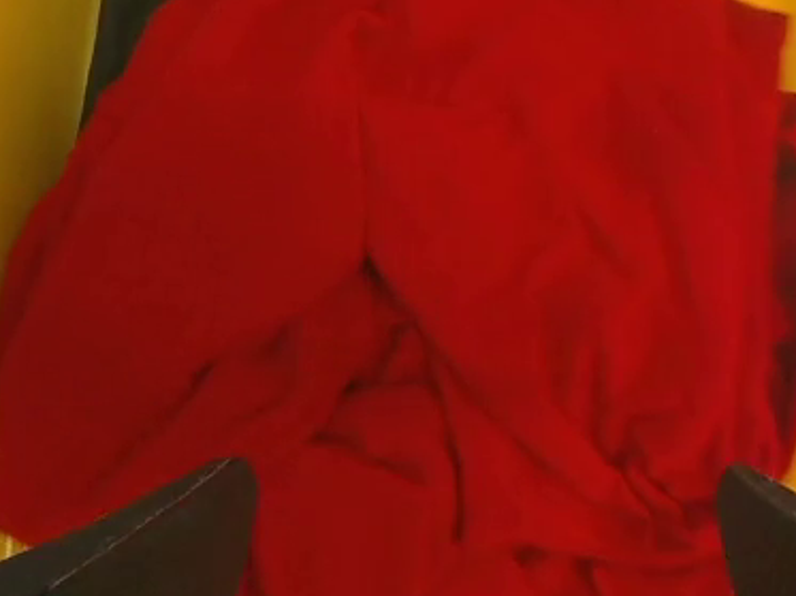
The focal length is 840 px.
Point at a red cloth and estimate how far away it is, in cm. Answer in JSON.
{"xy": [421, 227], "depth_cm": 20.2}
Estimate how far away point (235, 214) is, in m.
0.195
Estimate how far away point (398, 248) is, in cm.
20.1
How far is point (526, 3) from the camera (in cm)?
20.5
